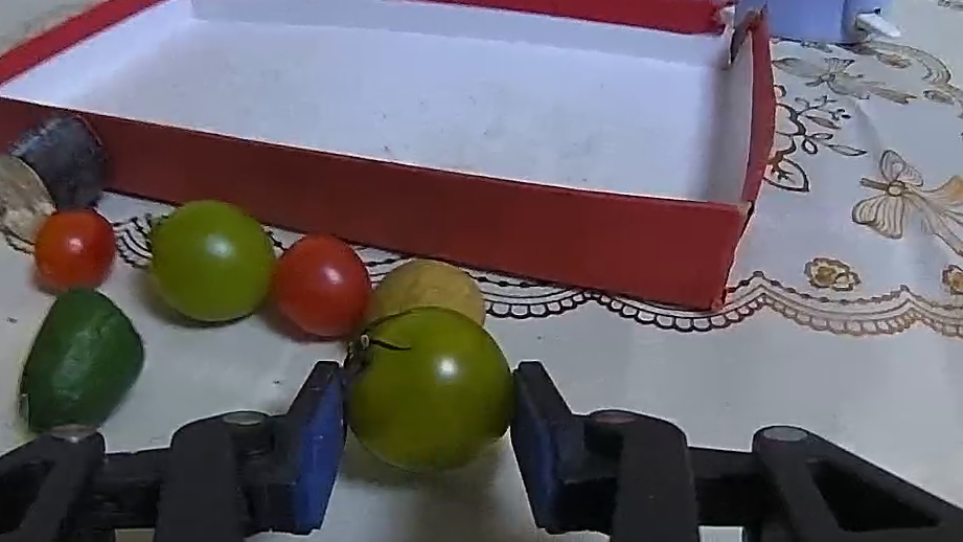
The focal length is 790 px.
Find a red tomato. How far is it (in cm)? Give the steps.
Position in the image: (322, 288)
Edge pixels: (288, 321), (356, 254)
Apparent size = √((356 - 288)² + (321 - 254)²) = 95 px
True size ≈ 2.6 cm
Depth = focal length · true size / apparent size = 790 · 2.6 / 95 = 21.6 cm
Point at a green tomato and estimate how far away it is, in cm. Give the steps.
Position in the image: (212, 254)
Edge pixels: (212, 200), (212, 322)
Apparent size = 322 - 200 = 122 px
True size ≈ 3.3 cm
Depth = focal length · true size / apparent size = 790 · 3.3 / 122 = 21.4 cm
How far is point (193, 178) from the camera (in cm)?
25.6
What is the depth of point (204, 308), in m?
0.21
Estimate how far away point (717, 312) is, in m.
0.21
